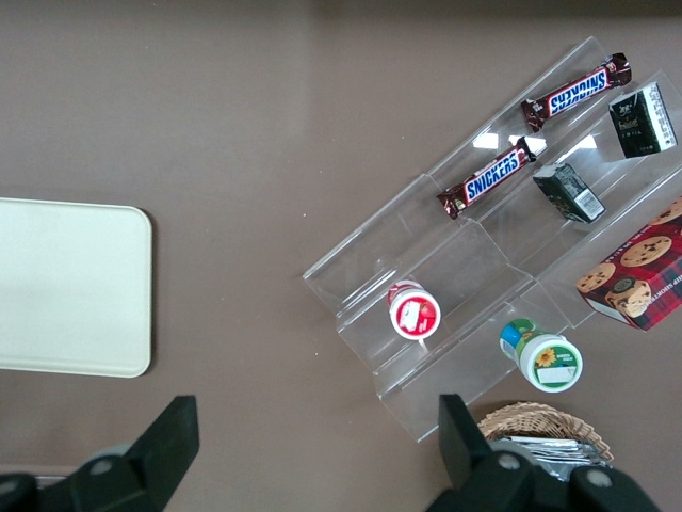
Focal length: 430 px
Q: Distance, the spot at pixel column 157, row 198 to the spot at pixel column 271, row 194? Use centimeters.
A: 16.2 cm
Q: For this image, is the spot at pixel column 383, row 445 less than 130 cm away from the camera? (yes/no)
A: yes
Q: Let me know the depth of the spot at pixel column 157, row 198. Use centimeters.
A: 60.0 cm
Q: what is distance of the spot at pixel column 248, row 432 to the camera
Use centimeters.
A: 63.8 cm
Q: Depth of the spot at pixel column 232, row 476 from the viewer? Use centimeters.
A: 64.9 cm
